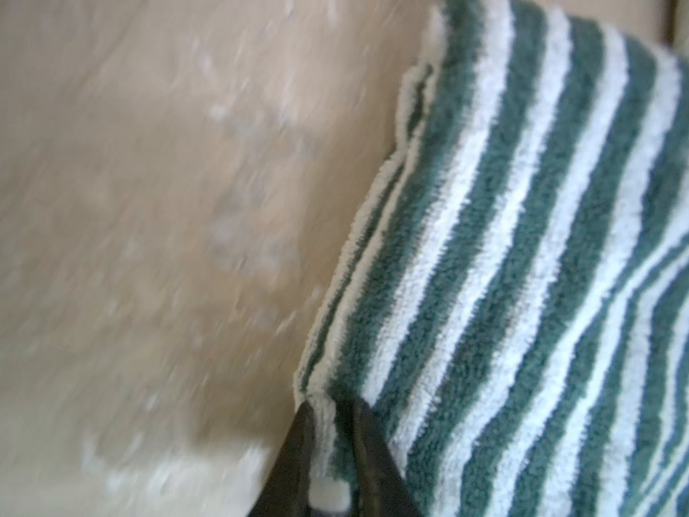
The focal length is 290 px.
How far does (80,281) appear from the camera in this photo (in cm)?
8.7

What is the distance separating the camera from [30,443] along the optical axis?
86 millimetres

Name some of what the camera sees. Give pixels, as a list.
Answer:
- striped towel [552,268]

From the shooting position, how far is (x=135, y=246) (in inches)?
3.57

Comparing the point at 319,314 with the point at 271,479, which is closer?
the point at 271,479

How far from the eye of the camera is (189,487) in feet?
0.321

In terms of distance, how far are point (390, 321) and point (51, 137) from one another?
11.7 cm

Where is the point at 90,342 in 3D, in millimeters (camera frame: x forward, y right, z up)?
(89, -80, -25)

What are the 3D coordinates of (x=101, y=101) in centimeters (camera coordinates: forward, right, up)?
(8.7, -7.6, 4.5)

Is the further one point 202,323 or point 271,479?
point 202,323

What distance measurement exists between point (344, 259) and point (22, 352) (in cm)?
10.3

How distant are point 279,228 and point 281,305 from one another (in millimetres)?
26

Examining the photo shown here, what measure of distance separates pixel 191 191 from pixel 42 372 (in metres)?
0.068

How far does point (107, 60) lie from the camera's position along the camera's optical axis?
0.087 metres

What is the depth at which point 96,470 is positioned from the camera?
9.1 centimetres

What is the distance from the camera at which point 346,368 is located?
9.5cm

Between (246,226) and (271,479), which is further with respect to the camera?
(246,226)

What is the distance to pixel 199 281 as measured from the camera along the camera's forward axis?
96mm
